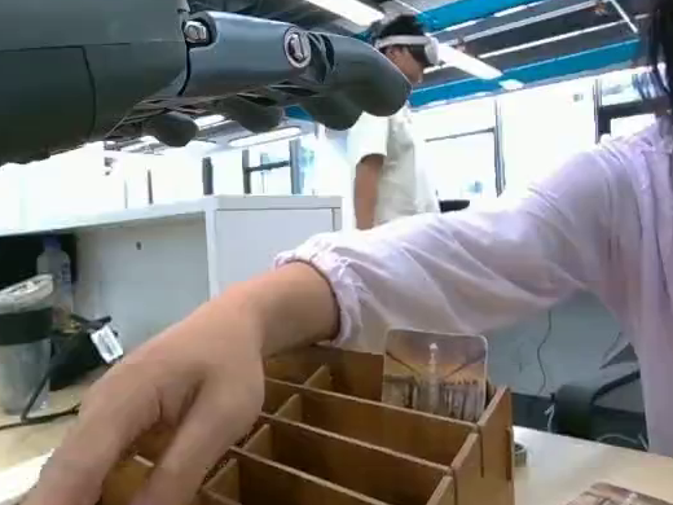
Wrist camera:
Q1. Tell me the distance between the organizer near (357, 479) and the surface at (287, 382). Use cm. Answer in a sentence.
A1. The distance of the organizer near (357, 479) from the surface at (287, 382) is about 7.5 cm.

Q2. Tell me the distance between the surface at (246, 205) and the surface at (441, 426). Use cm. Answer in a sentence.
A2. The distance of the surface at (246, 205) from the surface at (441, 426) is about 37.2 cm.

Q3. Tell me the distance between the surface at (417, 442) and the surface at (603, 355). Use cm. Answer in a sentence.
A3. The distance of the surface at (417, 442) from the surface at (603, 355) is about 257.3 cm.

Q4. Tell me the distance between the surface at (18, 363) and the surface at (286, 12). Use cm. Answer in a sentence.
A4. The distance of the surface at (18, 363) from the surface at (286, 12) is about 396.2 cm.

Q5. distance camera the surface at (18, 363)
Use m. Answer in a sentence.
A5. Looking through the camera, the surface at (18, 363) is about 0.645 m away.

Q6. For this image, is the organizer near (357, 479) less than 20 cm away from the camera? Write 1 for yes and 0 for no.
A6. 0

